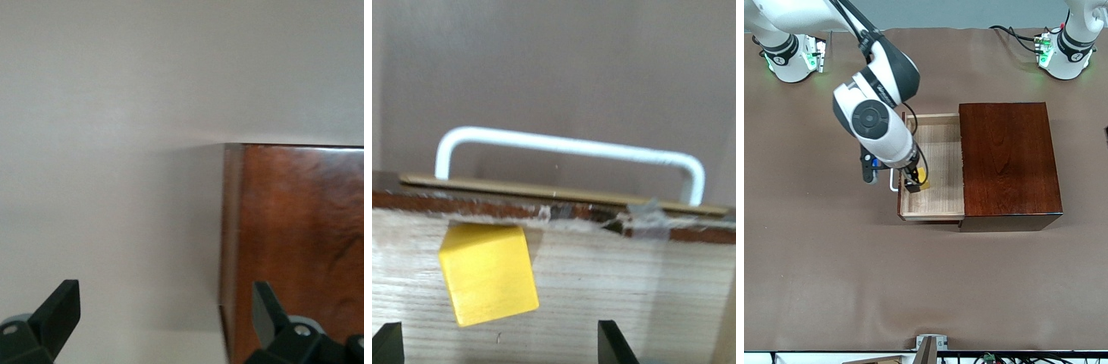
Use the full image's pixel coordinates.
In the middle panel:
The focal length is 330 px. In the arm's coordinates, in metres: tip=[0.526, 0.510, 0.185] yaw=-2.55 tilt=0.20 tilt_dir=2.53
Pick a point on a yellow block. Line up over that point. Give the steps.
Yellow block: pixel (490, 273)
Where the gripper would land: (499, 298)
Error right in the picture ≈ -0.004 m
Error up in the picture ≈ 0.016 m
Picture right, in the arm's axes = (cos(yaw), sin(yaw)) = (cos(-2.55), sin(-2.55)) = (-0.830, -0.558)
Picture up, in the arm's axes = (-sin(yaw), cos(yaw)) = (0.558, -0.830)
Move = error right * picture right + error up * picture up = -0.004 * (-0.830, -0.558) + 0.016 * (0.558, -0.830) = (0.012, -0.011) m
Target = tip + move = (0.526, 0.510) + (0.012, -0.011) = (0.538, 0.499) m
Distance to move = sqrt(0.012^2 + (-0.011)^2) = 0.016 m
Already lined up (within 0.02 m)? 0.016 < 0.02, so yes
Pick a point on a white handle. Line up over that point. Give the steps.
White handle: pixel (572, 146)
Where the gripper would land: (499, 298)
Error right in the picture ≈ 0.046 m
Error up in the picture ≈ 0.081 m
Picture right, in the arm's axes = (cos(yaw), sin(yaw)) = (cos(-2.55), sin(-2.55)) = (-0.830, -0.558)
Picture up, in the arm's axes = (-sin(yaw), cos(yaw)) = (0.558, -0.830)
Move = error right * picture right + error up * picture up = 0.046 * (-0.830, -0.558) + 0.081 * (0.558, -0.830) = (0.007, -0.093) m
Target = tip + move = (0.526, 0.510) + (0.007, -0.093) = (0.533, 0.417) m
Distance to move = sqrt(0.007^2 + (-0.093)^2) = 0.093 m
Already lined up (within 0.02 m)? 0.093 >= 0.02, so no
